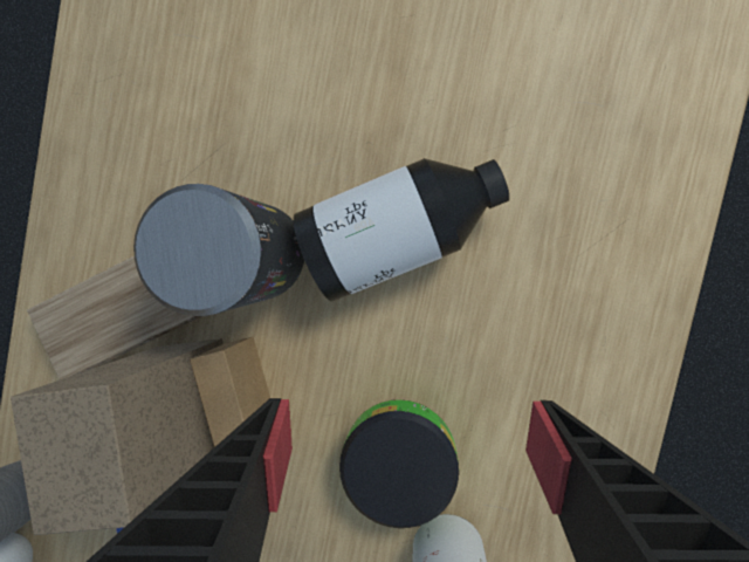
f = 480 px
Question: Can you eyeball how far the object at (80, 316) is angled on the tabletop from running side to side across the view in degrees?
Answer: 25 deg

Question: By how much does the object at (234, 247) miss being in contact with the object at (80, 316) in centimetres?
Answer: 1.9 cm

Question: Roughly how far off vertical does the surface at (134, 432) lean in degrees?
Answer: 0 deg

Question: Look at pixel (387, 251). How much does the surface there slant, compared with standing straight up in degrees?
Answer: 60 deg

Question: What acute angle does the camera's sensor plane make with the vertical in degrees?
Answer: 84 deg

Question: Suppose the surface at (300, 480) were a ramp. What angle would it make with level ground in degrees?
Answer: 0 deg

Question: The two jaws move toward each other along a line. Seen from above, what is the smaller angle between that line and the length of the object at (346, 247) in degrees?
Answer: 22 deg

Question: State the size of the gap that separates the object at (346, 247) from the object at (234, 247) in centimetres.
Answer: 0.9 cm

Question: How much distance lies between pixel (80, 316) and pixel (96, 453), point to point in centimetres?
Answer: 16.3 cm

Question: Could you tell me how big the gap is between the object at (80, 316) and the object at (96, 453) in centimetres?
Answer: 0.6 cm

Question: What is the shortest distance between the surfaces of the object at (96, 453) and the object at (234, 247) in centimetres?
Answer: 3.8 cm

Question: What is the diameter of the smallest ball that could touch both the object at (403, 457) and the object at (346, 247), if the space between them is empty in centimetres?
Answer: 8.6 cm

